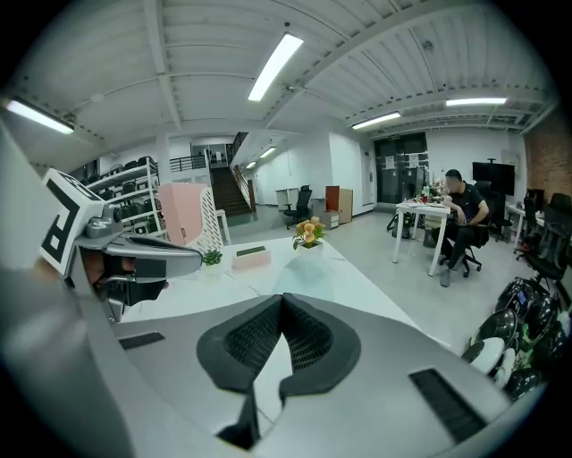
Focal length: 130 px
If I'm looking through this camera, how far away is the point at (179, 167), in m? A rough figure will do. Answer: 3.8
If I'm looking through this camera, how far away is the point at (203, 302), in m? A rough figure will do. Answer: 0.3
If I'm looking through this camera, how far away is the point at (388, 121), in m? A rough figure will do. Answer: 2.4
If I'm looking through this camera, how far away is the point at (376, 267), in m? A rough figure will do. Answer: 1.4
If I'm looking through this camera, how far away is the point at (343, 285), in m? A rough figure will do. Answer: 0.3
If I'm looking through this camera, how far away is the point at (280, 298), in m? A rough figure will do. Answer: 0.1
